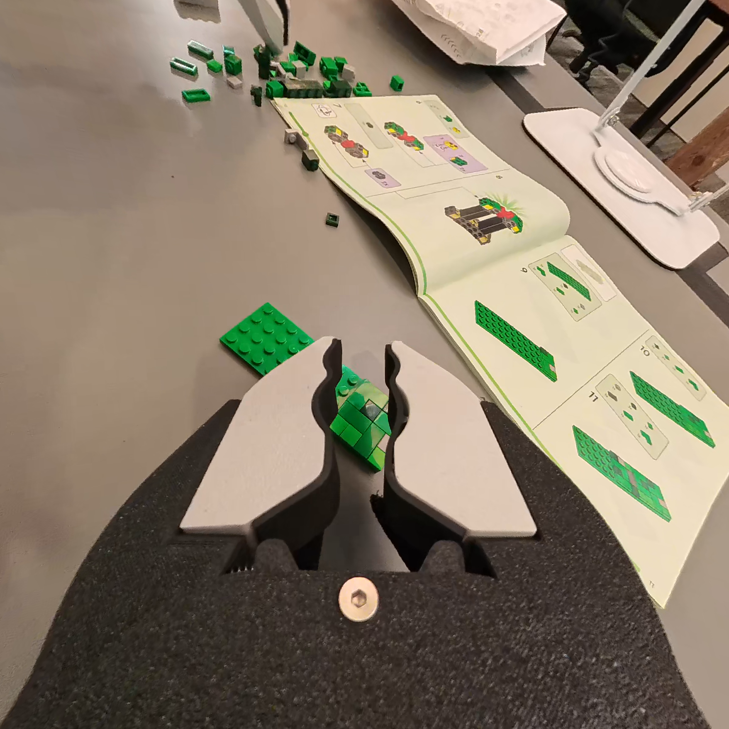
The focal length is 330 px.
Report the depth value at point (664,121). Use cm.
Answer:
Approx. 277.7 centimeters
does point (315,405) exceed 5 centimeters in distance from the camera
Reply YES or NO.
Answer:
YES
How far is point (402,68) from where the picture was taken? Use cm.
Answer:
Approx. 34.2 centimeters
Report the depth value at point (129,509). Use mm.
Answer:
Approx. 65 millimeters
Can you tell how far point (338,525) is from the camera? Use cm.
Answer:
Approx. 14.0 centimeters
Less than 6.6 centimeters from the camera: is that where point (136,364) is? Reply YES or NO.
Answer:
NO
